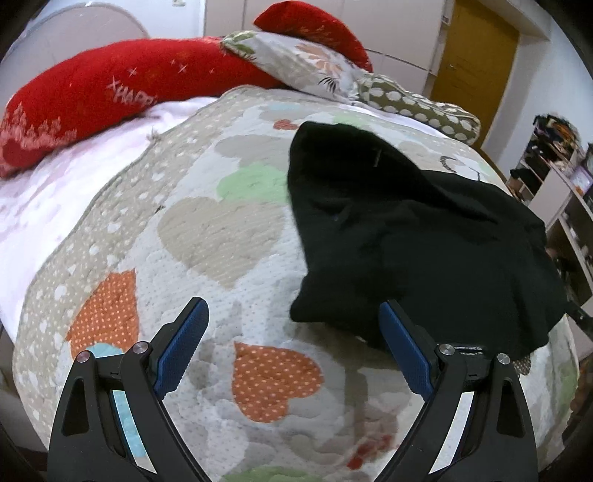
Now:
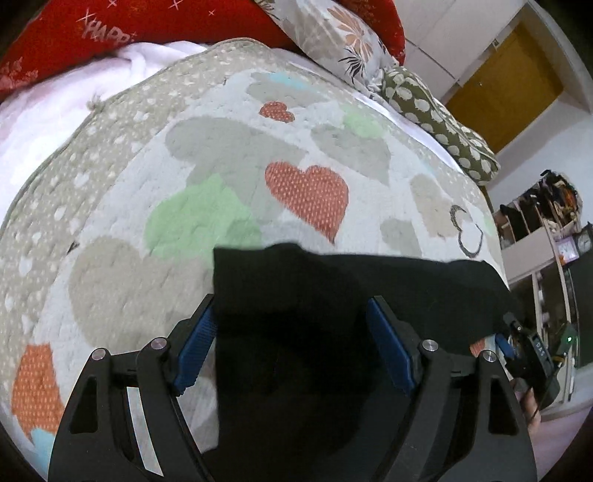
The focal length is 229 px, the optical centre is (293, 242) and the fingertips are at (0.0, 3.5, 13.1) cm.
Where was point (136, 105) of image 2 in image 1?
[185, 135]
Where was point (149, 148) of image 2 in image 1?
[205, 155]
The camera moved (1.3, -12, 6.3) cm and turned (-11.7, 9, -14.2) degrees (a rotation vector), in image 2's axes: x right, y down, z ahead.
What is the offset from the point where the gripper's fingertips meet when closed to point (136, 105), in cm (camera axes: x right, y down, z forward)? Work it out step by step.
Same point in image 1: (185, 135)
Lens distortion: too large to triangulate
Estimated depth: about 17.9 cm
Right of the camera: about -17.9 cm
Down from the camera: about -15.6 cm
From the fingertips = (right, down, depth) - fingertips = (-17.9, -15.6, 17.9) - (0.0, 3.5, 13.1) = (-17.9, -19.1, 4.8) cm
Between the fingers? no
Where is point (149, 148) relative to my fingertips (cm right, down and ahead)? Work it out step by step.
Same point in image 1: (205, 155)
Lens distortion: significant, but it mostly cancels in the depth
Without the rotation = (205, 155) rotated by (11.7, -9, 14.2) degrees = (183, 58)
Parallax in y = 58 - 148 = -90 px
Pixels from centre = 58 - 242 = -184 px
Depth = (focal length * move down - pixels from centre * move ahead) / parallax = (229 * (-12) - (-184) * 6.3) / (-90) = (-2748 - (-1159.2)) / (-90) = -1588.8 / (-90) = 17.7 cm
Right of the camera: about -14.0 cm
Down from the camera: about -9.2 cm
From the fingertips = (right, down, depth) - fingertips = (-14.0, -9.2, 17.7) - (0.0, 3.5, 13.1) = (-14.0, -12.7, 4.6) cm
Between the fingers? no
